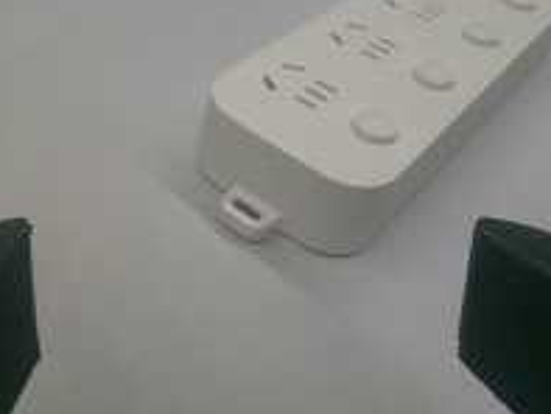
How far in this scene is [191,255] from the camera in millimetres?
186

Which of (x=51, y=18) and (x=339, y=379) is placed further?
(x=51, y=18)

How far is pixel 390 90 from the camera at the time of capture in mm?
212

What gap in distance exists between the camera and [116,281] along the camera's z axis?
17.3 centimetres

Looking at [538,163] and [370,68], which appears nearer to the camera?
[370,68]

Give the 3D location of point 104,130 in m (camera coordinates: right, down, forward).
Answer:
(-0.062, -0.028, 0.216)

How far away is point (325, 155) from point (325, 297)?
4.3 centimetres

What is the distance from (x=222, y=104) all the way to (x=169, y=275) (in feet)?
0.18

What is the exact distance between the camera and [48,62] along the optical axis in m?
0.24

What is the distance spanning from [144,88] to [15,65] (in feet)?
0.17

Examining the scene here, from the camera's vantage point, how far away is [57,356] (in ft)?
0.50

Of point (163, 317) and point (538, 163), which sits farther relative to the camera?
point (538, 163)

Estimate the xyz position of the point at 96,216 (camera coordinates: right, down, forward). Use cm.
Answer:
(-5.7, 0.3, 18.9)

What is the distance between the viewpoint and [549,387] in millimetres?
87

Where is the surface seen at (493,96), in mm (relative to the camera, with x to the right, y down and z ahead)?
(82, -42, 248)

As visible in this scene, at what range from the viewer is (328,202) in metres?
0.18

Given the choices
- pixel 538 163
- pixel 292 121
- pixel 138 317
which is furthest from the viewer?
pixel 538 163

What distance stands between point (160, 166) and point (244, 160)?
0.04m

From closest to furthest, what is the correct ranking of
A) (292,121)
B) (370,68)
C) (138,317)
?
(138,317), (292,121), (370,68)

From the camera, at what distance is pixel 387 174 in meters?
0.18

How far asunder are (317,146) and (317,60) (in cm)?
4.5

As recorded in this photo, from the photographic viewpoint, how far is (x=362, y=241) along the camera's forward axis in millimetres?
195

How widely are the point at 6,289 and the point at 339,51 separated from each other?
168 mm
